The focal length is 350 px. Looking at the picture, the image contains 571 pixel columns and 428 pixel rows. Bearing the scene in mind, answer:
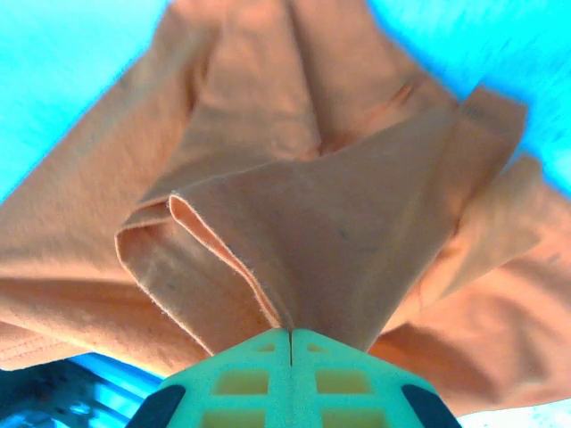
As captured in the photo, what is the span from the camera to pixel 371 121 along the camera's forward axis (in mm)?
240

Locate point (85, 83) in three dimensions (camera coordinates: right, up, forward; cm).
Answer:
(-21.6, 14.4, 37.1)

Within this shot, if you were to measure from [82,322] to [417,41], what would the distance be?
297 mm

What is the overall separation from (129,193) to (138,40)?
158 millimetres

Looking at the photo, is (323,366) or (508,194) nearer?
(323,366)

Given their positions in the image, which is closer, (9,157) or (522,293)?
(522,293)

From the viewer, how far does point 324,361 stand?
72mm

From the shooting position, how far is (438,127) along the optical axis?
0.709 feet

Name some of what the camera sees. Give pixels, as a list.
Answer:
- orange cloth (357, 224)

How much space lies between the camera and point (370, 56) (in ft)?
0.788

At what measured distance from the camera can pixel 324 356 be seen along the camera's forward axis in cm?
7.4

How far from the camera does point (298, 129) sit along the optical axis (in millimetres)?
247

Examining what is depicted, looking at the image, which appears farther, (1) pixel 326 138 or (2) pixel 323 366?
(1) pixel 326 138

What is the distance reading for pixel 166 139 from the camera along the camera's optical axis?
0.296 meters

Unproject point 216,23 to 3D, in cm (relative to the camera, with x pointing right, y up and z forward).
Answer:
(-5.8, 16.1, 28.8)

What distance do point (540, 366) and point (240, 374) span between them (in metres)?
0.218

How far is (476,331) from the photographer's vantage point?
221 mm

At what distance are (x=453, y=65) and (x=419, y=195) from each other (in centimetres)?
9.4
